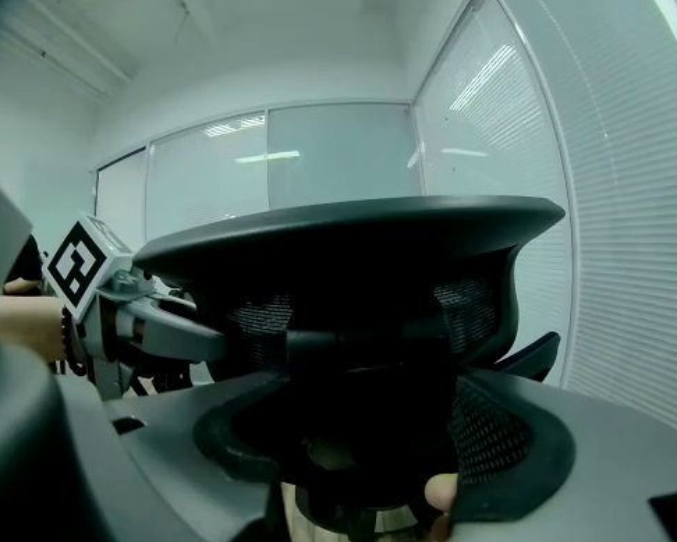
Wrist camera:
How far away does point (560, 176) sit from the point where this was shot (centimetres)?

The distance between the lens and point (560, 176) is 43 cm.

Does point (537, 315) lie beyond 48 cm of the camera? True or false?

True

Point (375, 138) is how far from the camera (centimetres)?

The distance between the lens and point (375, 138) is 155 cm.

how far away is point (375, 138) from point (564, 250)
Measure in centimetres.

The vector from point (564, 250) to point (375, 138) has a length of 158 cm.

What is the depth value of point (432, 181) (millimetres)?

The estimated depth of point (432, 181) from the camera is 1416 mm.

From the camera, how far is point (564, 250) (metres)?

The distance between the lens and point (564, 250) is 0.47 m.

